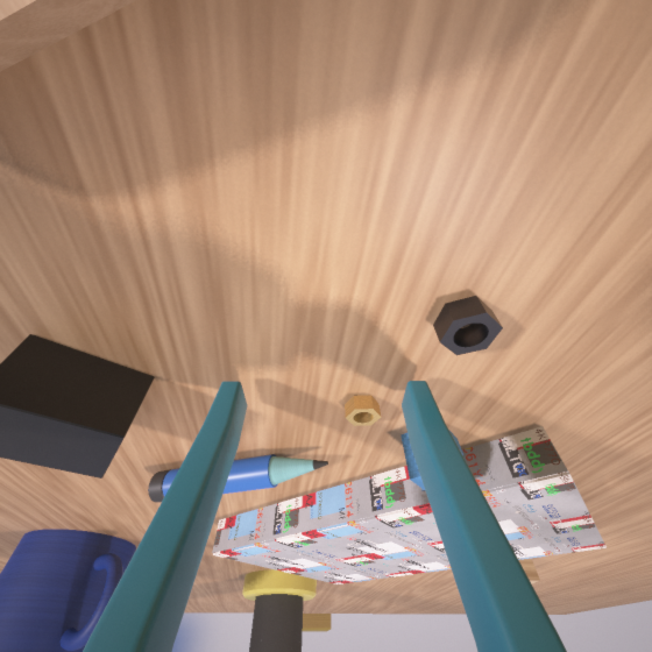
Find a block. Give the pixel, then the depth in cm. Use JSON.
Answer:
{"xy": [65, 406], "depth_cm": 9.7}

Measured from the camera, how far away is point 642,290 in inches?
3.71

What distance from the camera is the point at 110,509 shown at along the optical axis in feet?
0.73

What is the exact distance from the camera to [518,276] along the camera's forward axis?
9.1 cm

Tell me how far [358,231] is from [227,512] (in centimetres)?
23.3

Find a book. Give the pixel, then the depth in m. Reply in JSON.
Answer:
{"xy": [402, 521], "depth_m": 0.174}

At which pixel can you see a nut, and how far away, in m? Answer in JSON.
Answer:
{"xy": [362, 405], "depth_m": 0.126}

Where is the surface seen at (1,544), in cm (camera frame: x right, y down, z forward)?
(-29.4, 19.8, 28.1)

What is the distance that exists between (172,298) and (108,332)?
0.097 ft

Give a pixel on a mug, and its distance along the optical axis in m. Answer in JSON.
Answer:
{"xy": [58, 588], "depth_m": 0.229}

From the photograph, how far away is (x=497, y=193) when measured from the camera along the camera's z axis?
0.245 ft

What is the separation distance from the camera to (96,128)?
0.07 m

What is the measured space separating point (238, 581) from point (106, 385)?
0.44m

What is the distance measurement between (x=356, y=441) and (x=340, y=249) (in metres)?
0.11

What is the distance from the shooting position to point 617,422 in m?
0.15

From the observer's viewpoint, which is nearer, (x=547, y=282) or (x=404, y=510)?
(x=547, y=282)

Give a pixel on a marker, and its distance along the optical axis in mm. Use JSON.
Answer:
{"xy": [245, 474], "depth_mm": 156}

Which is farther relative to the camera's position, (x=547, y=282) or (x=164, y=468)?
(x=164, y=468)

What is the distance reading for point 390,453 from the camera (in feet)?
0.54

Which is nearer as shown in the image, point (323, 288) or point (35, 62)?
point (35, 62)

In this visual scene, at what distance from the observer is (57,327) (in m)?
0.10

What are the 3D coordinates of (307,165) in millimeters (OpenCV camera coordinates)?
(-4, -36, 70)
